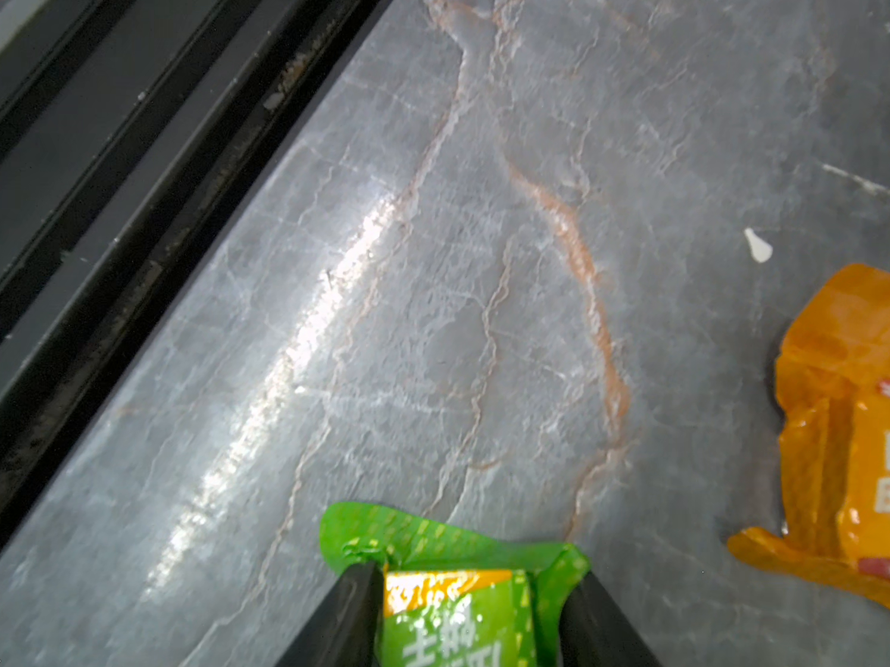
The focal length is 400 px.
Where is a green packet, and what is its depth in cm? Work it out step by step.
Pixel: (456, 645)
Edges: (379, 643), (534, 641)
Size in pixels = sqrt((534 - 379)^2 + (643 - 641)^2) = 155 px
Actual size: about 3.0 cm
Distance from the camera = focal length * actual size / size in pixels = 400 * 3.0 / 155 = 7.7 cm
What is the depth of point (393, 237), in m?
0.115
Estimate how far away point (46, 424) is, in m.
0.113
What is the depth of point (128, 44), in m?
0.117
